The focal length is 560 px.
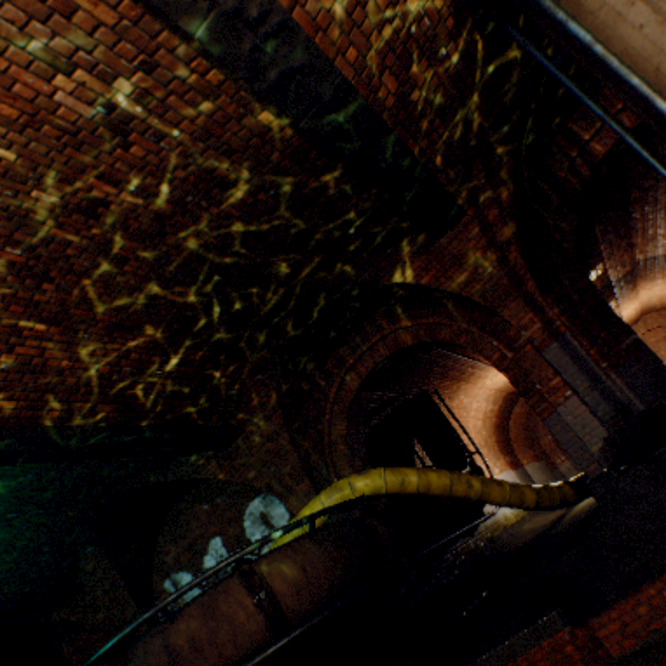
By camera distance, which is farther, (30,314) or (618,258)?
(618,258)

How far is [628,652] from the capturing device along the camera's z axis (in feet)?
16.9

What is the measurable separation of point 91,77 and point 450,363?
11.0 meters

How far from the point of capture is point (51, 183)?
4.96 m

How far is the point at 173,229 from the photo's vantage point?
601 centimetres

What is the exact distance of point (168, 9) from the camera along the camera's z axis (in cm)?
398

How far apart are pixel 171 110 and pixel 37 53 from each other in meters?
0.98

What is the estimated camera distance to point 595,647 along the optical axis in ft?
18.0

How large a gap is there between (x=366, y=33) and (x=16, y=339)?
4.38m

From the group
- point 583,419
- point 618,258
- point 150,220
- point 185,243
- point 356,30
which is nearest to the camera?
point 356,30

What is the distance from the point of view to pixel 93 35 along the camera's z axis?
411 centimetres

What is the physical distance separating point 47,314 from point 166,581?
7760 mm

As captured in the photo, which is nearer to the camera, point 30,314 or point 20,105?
point 20,105

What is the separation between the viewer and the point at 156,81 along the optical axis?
4.55 meters

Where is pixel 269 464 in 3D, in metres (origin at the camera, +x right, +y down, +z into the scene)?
(-1.10, 2.40, 9.82)

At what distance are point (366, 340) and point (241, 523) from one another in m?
4.41

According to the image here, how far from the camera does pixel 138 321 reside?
22.2ft

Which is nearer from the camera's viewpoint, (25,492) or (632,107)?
(632,107)

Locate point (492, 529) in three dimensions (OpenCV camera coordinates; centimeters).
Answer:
(450, 556, 1475)

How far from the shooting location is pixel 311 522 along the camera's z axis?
22.1 ft

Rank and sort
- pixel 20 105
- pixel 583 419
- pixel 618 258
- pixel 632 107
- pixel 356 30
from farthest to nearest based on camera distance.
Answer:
1. pixel 618 258
2. pixel 583 419
3. pixel 356 30
4. pixel 632 107
5. pixel 20 105

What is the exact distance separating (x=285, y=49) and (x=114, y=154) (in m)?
1.63

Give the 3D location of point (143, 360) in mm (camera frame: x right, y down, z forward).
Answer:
(-2316, 400, 7199)
